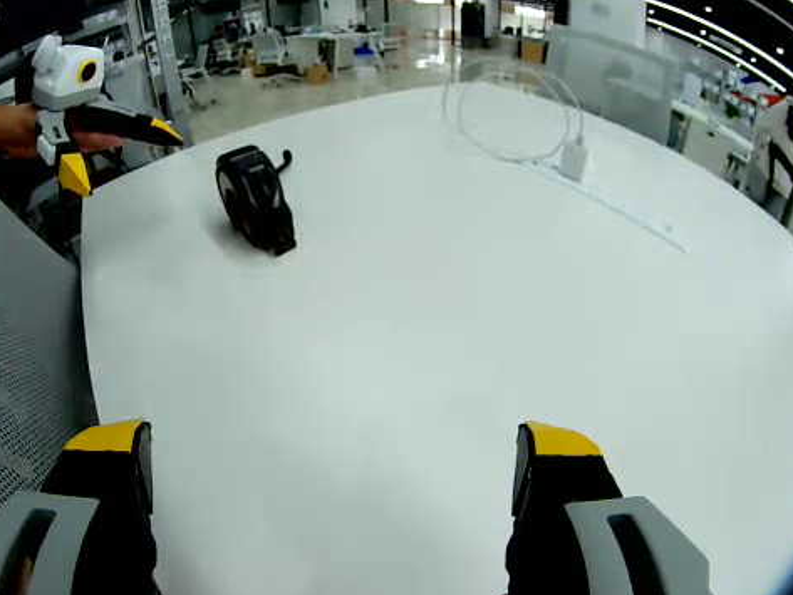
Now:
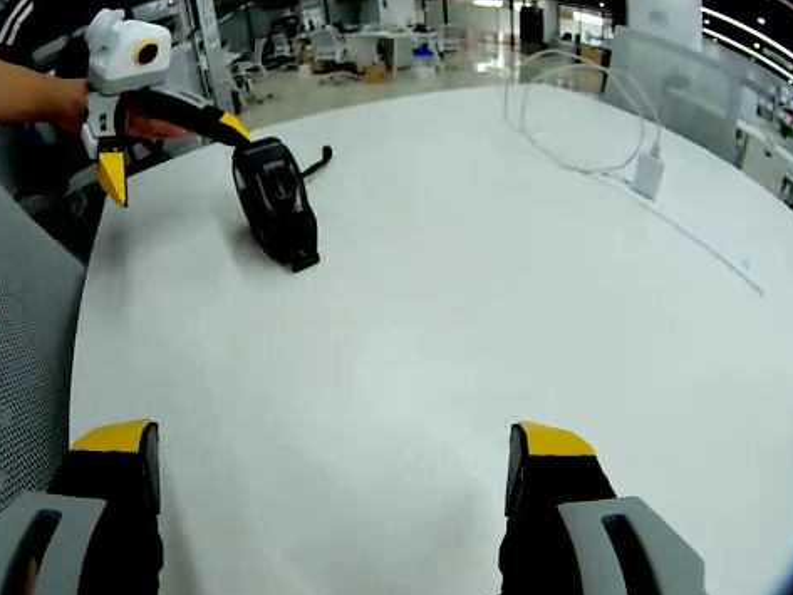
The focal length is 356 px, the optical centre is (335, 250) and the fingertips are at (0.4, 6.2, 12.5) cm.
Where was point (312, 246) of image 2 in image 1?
[290, 233]
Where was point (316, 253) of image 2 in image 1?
[293, 240]
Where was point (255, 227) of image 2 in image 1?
[238, 220]
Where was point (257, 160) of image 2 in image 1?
[241, 165]
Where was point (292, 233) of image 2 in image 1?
[272, 225]
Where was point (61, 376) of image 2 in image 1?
[73, 371]
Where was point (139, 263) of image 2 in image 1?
[131, 260]
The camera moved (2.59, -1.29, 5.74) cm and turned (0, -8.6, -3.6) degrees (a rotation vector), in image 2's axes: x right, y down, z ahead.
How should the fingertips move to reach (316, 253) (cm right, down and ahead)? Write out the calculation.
Same point in image 1: (293, 240)
Lens distortion: small
Without the rotation = (293, 240) rotated by (0, 8.6, 3.6) degrees = (347, 239)
Disparity in x = 347 - 316 = 31 px
Pixels from centre = 347 - 335 = 12 px
Depth = (focal length * move right - pixels from centre * move ahead) / disparity = (356 * 2.59 - 12 * 5.74) / 31 = (922.04 - 68.88) / 31 = 853.16 / 31 = 27.5 cm
Right of the camera = (x - centre x) * depth / focal length = (316 - 335) * 27.5 / 356 = -1.5 cm
Down from the camera = (y - centre y) * depth / focal length = (253 - 250) * 27.5 / 356 = 0.2 cm
Offset = (right, down, depth) - fingertips = (-1.5, 0.2, 27.5) - (0.4, 6.2, 12.5) = (-1.9, -6.0, 15.0) cm
Is that point where the fingertips would close? no
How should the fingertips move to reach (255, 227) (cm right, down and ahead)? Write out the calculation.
Same point in image 1: (238, 220)
Lens distortion: small
Without the rotation = (238, 220) rotated by (0, 8.6, 3.6) degrees = (296, 217)
Disparity in x = 296 - 255 = 41 px
Pixels from centre = 296 - 335 = -39 px
Depth = (focal length * move right - pixels from centre * move ahead) / disparity = (356 * 2.59 - (-39) * 5.74) / 41 = (922.04 - (-223.86)) / 41 = 1145.9 / 41 = 27.9 cm
Right of the camera = (x - centre x) * depth / focal length = (255 - 335) * 27.9 / 356 = -6.3 cm
Down from the camera = (y - centre y) * depth / focal length = (227 - 250) * 27.9 / 356 = -1.8 cm
Offset = (right, down, depth) - fingertips = (-6.3, -1.8, 27.9) - (0.4, 6.2, 12.5) = (-6.7, -8.0, 15.4) cm
Is that point where the fingertips would close? no
